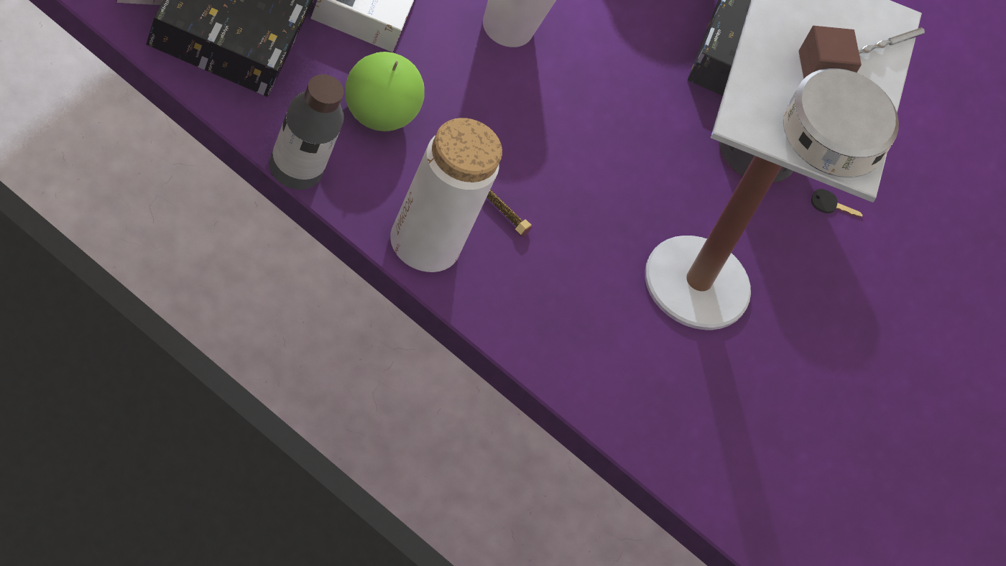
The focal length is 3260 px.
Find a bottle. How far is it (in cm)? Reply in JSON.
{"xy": [308, 133], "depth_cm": 268.8}
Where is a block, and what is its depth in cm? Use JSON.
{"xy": [829, 49], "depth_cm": 253.5}
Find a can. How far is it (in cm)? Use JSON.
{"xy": [841, 122], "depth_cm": 249.6}
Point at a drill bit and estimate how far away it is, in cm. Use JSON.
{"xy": [893, 40], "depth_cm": 260.0}
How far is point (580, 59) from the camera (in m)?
2.918
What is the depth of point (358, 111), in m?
2.775
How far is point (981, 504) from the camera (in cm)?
276.3
